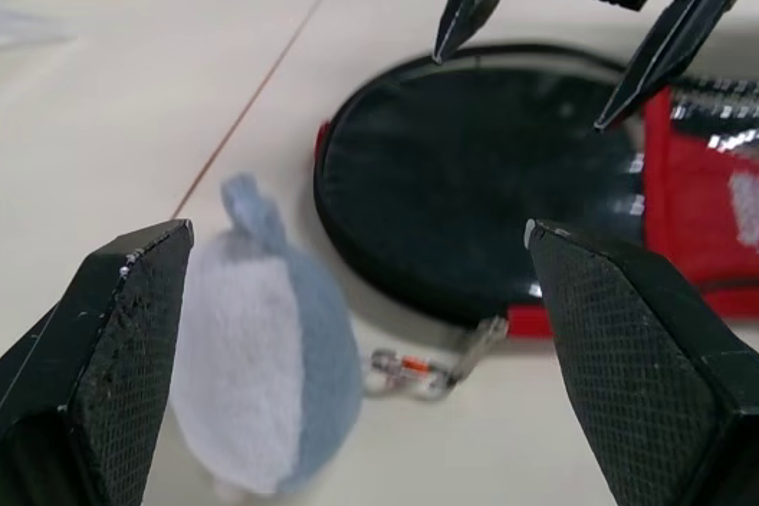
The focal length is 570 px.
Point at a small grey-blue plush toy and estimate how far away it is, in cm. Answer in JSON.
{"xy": [268, 367], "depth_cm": 16.3}
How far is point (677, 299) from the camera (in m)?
0.069
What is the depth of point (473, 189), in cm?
26.8
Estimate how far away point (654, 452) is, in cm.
6.6
